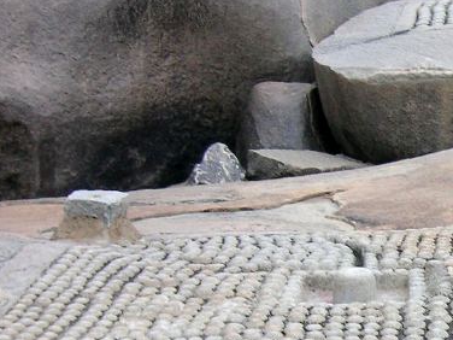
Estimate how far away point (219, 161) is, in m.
4.176
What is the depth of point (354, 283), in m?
2.541
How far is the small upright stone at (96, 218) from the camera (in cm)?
293.2
